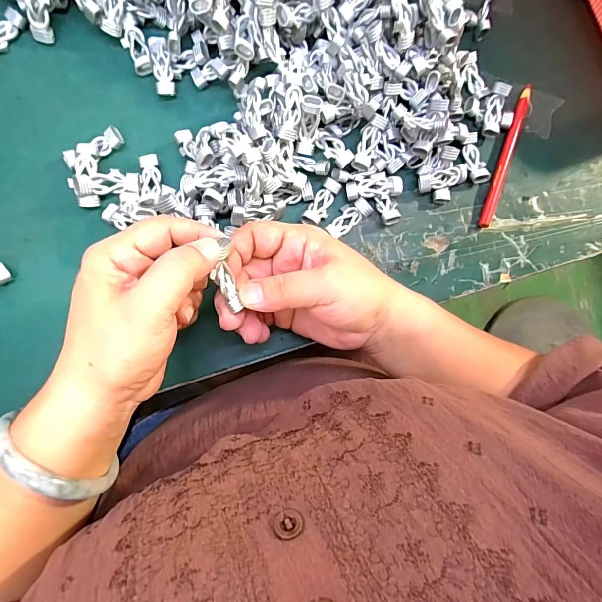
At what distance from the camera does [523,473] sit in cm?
17.0

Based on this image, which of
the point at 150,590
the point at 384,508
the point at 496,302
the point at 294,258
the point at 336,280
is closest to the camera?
the point at 150,590

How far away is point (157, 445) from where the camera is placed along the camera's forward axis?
29.4 centimetres

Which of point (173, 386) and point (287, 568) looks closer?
point (287, 568)

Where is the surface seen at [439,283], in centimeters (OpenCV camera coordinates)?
(11.6, -1.5, 32.9)

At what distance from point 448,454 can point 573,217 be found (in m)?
0.287

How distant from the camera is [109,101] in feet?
1.007

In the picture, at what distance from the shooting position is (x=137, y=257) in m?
0.205

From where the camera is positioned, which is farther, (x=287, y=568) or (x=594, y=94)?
(x=594, y=94)

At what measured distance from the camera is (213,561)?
0.154 meters

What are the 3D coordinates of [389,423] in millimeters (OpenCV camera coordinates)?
(46, 63, 202)

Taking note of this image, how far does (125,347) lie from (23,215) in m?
0.185

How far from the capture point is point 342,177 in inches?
12.24

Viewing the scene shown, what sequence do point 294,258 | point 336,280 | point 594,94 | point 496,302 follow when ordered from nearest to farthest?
1. point 336,280
2. point 294,258
3. point 594,94
4. point 496,302

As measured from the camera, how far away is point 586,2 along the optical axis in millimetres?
369

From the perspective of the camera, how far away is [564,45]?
363 millimetres

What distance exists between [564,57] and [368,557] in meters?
0.445

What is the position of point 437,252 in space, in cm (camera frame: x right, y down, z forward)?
(11.5, -4.1, 33.0)

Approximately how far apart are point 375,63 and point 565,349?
25.6 centimetres

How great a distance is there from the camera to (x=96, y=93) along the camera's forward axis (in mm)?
306

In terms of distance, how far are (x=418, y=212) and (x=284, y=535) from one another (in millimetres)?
266

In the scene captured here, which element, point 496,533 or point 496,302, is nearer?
point 496,533

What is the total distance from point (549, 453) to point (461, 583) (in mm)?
82
